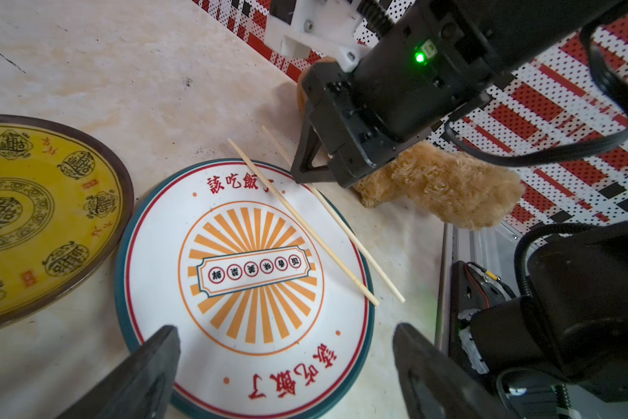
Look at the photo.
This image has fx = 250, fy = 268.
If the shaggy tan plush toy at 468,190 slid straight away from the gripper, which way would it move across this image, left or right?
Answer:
right
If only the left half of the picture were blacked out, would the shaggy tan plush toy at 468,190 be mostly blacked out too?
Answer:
no
